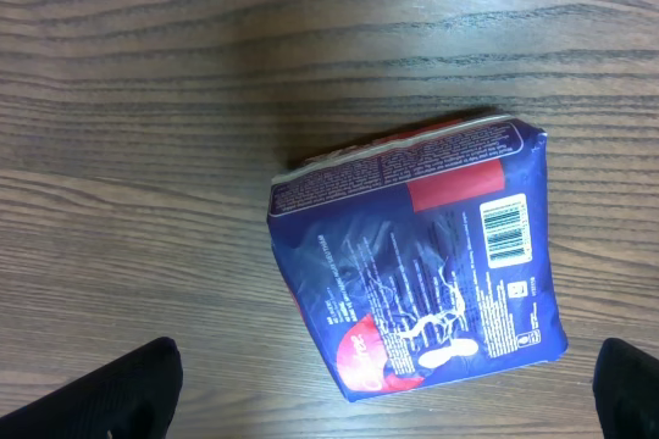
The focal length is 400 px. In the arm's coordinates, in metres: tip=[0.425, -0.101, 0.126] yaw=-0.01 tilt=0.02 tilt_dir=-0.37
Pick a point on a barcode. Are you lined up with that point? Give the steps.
Barcode: pixel (504, 212)
Where the gripper would land: (373, 222)
Offset right in the picture: about 0.053 m
Offset up in the picture: about 0.005 m
Picture right, in the arm's axes = (cos(yaw), sin(yaw)) = (cos(-0.01), sin(-0.01)) = (1.000, -0.010)
Picture up, in the arm's axes = (-sin(yaw), cos(yaw)) = (0.010, 1.000)
Move = offset right * picture right + offset up * picture up = 0.053 * (1.000, -0.010) + 0.005 * (0.010, 1.000) = (0.053, 0.004) m
Goal = tip + move = (0.425, -0.101) + (0.053, 0.004) = (0.478, -0.097) m
Length of the move = sqrt(0.053^2 + 0.004^2) = 0.053 m
Lined up (within 0.02 m)? 0.053 >= 0.02, so no
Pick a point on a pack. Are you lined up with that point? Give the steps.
Pack: pixel (406, 217)
Where the gripper would land: (373, 222)
Offset right in the picture: about 0.014 m
Offset up in the picture: about 0.003 m
Picture right, in the arm's axes = (cos(yaw), sin(yaw)) = (cos(-0.01), sin(-0.01)) = (1.000, -0.010)
Picture up, in the arm's axes = (-sin(yaw), cos(yaw)) = (0.010, 1.000)
Move = offset right * picture right + offset up * picture up = 0.014 * (1.000, -0.010) + 0.003 * (0.010, 1.000) = (0.014, 0.003) m
Goal = tip + move = (0.425, -0.101) + (0.014, 0.003) = (0.439, -0.098) m
Length of the move = sqrt(0.014^2 + 0.003^2) = 0.014 m
Lined up (within 0.02 m)? 0.014 < 0.02, so yes
